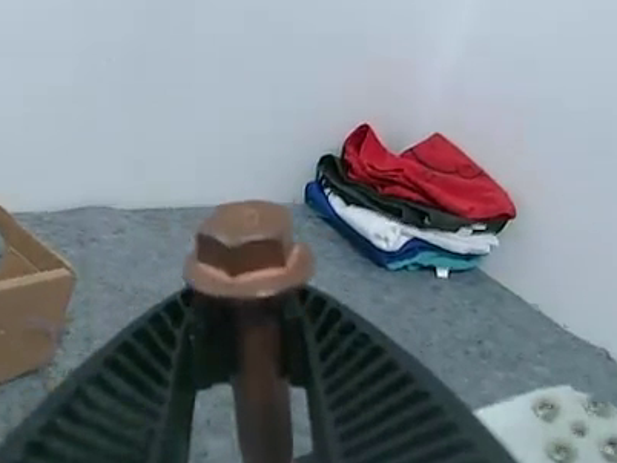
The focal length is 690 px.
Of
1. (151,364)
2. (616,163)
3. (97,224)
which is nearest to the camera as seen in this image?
(151,364)

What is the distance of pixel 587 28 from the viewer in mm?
700

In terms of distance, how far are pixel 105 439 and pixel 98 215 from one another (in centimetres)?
52.8

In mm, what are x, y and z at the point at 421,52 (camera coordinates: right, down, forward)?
(134, -212, 812)

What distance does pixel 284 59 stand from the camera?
675 millimetres

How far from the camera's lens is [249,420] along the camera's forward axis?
0.131m

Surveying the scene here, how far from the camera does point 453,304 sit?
694mm

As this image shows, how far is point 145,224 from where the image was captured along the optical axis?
0.611 m

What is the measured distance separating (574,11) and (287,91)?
30.7cm

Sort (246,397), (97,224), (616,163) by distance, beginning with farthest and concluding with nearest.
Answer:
(616,163) > (97,224) > (246,397)

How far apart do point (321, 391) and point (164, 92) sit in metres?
0.537

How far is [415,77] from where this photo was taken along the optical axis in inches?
32.52

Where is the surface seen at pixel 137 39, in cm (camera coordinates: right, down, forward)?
(-14.1, -15.8, 55.8)

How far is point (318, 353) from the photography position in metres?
0.109

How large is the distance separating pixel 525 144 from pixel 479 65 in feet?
0.359

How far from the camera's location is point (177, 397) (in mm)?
103

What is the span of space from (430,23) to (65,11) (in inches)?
17.40

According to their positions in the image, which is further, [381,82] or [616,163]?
[381,82]

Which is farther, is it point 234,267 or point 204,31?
point 204,31

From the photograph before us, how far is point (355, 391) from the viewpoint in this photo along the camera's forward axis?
0.100 metres

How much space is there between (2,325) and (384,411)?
31.3 cm

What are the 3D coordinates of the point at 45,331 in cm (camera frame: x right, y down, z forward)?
(-14.6, 5.6, 38.7)
